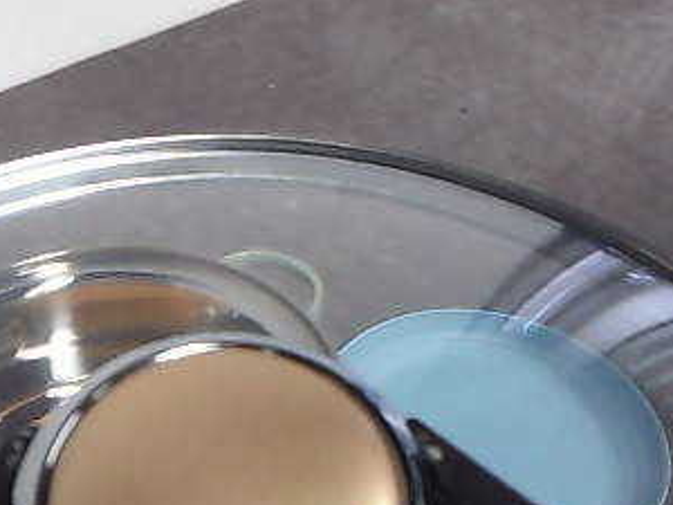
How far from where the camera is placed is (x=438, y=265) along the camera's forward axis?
0.727m

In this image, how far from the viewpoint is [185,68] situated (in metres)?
0.953

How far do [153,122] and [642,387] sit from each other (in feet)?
1.511

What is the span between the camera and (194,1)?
3.358 feet

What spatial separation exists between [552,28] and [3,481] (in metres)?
0.969

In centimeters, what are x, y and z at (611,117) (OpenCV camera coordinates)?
(23.0, -11.4, 89.5)

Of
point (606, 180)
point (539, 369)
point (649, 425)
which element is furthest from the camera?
point (606, 180)

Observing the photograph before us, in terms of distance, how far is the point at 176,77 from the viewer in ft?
3.092

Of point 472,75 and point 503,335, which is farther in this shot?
point 472,75

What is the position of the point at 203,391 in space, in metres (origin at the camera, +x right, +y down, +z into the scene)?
(-0.014, 0.014, 0.105)

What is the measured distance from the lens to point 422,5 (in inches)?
41.39

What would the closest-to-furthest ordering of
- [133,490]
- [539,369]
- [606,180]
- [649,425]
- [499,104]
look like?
[133,490] → [649,425] → [539,369] → [606,180] → [499,104]

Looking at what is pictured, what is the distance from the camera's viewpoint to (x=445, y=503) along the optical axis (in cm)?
10.7

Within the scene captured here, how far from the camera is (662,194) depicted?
0.816 meters

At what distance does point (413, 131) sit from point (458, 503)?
0.783 metres

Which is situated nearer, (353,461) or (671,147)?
(353,461)

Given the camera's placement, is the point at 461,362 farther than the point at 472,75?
No

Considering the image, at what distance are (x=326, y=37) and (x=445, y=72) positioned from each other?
0.129 metres

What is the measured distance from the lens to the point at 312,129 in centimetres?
87.8

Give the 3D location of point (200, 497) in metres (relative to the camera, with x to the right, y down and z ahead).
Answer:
(-0.013, 0.023, 0.096)

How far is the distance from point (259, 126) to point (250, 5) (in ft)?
0.745

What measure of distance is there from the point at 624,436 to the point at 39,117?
556mm

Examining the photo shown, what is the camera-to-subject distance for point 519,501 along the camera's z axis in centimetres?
10.8
